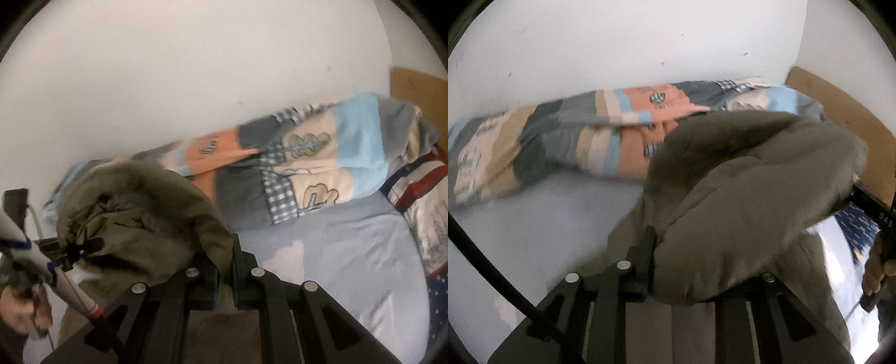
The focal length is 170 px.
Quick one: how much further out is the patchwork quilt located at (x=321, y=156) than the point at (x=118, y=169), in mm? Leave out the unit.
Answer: 207
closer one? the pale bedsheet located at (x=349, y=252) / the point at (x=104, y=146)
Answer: pale bedsheet located at (x=349, y=252)
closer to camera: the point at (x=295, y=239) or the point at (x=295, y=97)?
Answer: point at (x=295, y=239)
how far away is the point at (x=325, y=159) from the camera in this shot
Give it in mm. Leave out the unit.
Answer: 319
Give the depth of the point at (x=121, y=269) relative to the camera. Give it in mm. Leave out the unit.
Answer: 119
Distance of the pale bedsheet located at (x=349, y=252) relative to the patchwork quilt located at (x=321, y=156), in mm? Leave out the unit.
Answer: 213
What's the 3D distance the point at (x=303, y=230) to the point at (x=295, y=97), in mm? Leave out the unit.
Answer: 601
